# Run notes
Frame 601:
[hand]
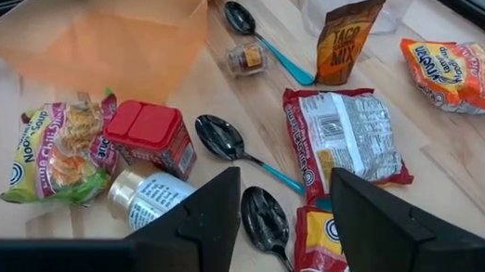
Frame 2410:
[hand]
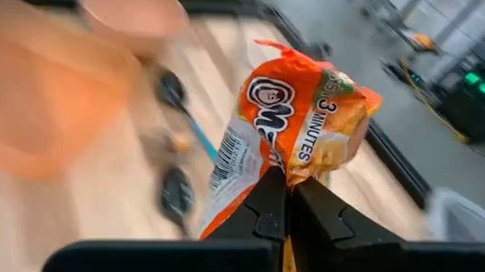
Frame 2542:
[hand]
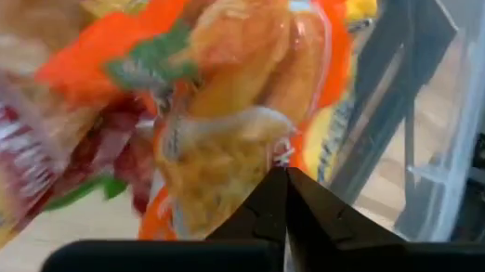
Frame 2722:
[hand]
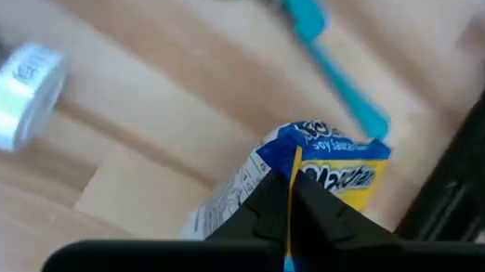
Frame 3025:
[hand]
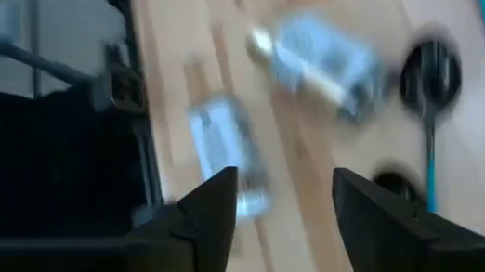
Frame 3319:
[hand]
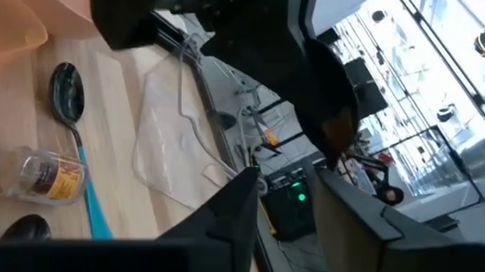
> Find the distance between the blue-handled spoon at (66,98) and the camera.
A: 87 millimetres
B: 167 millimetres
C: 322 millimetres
C
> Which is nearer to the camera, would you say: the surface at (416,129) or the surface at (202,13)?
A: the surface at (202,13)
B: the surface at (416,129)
A
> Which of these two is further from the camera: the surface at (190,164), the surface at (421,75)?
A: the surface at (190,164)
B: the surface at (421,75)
B
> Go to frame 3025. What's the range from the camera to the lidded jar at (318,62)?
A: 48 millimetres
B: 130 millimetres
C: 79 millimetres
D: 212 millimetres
D
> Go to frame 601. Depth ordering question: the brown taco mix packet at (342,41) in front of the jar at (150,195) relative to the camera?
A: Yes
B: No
B
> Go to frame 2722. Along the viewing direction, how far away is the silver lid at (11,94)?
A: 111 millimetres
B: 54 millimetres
A
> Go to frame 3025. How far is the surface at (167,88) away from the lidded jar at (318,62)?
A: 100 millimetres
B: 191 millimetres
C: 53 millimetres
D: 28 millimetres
B
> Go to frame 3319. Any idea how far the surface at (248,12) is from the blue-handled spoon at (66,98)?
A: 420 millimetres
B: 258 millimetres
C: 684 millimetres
B
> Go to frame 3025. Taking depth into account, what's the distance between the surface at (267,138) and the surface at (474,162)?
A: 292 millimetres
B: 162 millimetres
B
